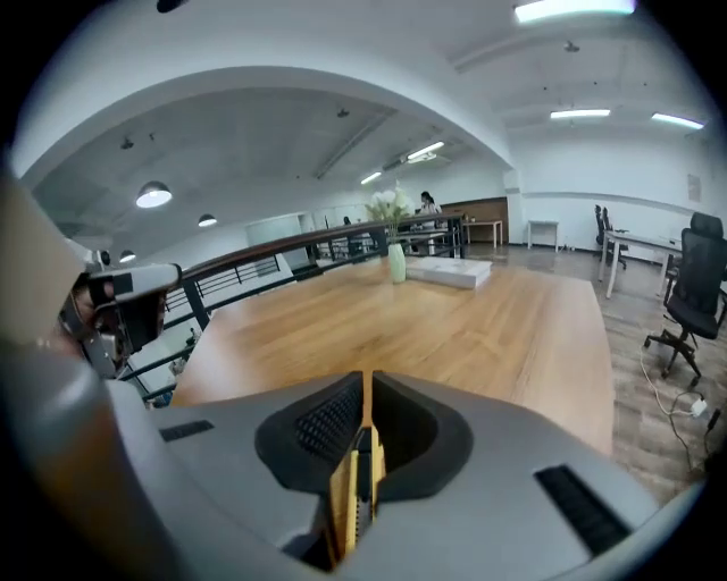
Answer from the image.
<question>Give me the range from the camera to the flat white book seen at column 451, row 271. Roughly is fine. Tell me briefly.</question>
<answer>483 mm or so.</answer>
<question>Depth of point column 374, row 274 from the viewer? Roughly is fine. Tell me briefly.</question>
<answer>Point column 374, row 274 sits about 750 mm away.</answer>
<question>which one is more distant point column 451, row 384 or point column 476, row 204
Tell me briefly.</question>
<answer>I think point column 476, row 204.</answer>
<question>Can you tell how far point column 284, row 158 is from the camera? Roughly is fine. Tell me briefly.</question>
<answer>4107 mm, roughly.</answer>
<question>Determine whether point column 365, row 145 is positioned at a distance of less than 2000 mm from the camera.</question>
<answer>no</answer>
<question>distance camera point column 367, row 328
Roughly is fine. Tell me briefly.</question>
<answer>364 mm or so.</answer>
<question>what is distance of point column 354, row 327 to the camera
Roughly is fine. Tell me briefly.</question>
<answer>I'd say 375 mm.</answer>
